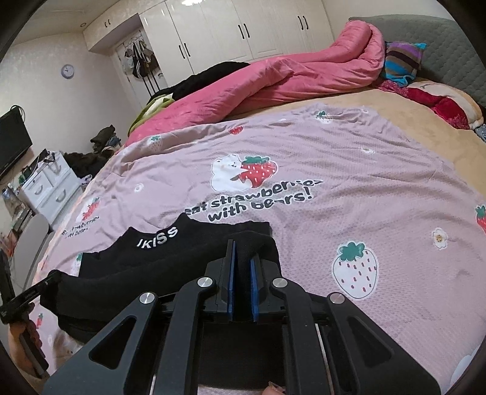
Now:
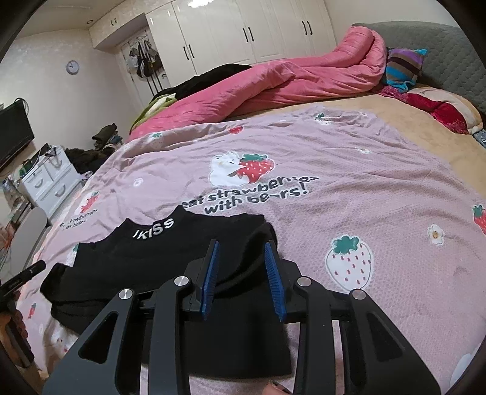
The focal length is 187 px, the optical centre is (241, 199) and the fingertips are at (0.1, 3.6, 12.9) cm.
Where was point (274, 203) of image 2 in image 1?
[279, 209]
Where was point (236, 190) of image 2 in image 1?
[239, 196]
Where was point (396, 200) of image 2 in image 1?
[401, 203]
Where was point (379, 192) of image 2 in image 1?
[384, 195]
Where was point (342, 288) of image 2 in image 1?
[349, 296]
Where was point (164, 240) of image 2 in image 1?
[169, 250]
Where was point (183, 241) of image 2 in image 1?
[188, 250]
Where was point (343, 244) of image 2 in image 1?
[349, 251]
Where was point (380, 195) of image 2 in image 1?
[385, 199]
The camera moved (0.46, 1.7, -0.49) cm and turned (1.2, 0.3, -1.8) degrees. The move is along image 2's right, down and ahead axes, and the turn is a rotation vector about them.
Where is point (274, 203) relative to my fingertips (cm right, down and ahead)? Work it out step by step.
Match in image 1: (279, 209)
Lens distortion: small
With the camera's turn undone = (279, 209) rotated by (-1.2, -0.3, 1.8) degrees = (278, 214)
Shift in y = 214 - 203 = 11 px
Pixels from centre = 214 - 199 = 15 px
Depth = (focal length · move down - pixels from centre · move ahead) / shift = (187 · 1.7 - 15 · (-0.49)) / 11 = (317.9 - (-7.35)) / 11 = 325.25 / 11 = 29.6 cm
Right of the camera = (x - centre x) · depth / focal length = (274 - 241) · 29.6 / 187 = 5.2 cm
Down from the camera = (y - centre y) · depth / focal length = (203 - 199) · 29.6 / 187 = 0.6 cm
From the fingertips = (right, down, depth) - fingertips = (5.2, 0.6, 29.6) - (0.1, 3.6, 12.9) = (5.1, -3.0, 16.7) cm
Would closing now pinch that exact spot? no
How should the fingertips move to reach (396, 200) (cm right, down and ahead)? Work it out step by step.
Match in image 1: (401, 203)
Lens distortion: too large to triangulate
Depth by eye ≈ 20.8 cm
Right of the camera ≈ 23.3 cm
Down from the camera ≈ 0.1 cm
From the fingertips = (right, down, depth) - fingertips = (23.3, 0.1, 20.8) - (0.1, 3.6, 12.9) = (23.2, -3.5, 7.9) cm
Would closing now pinch that exact spot? no
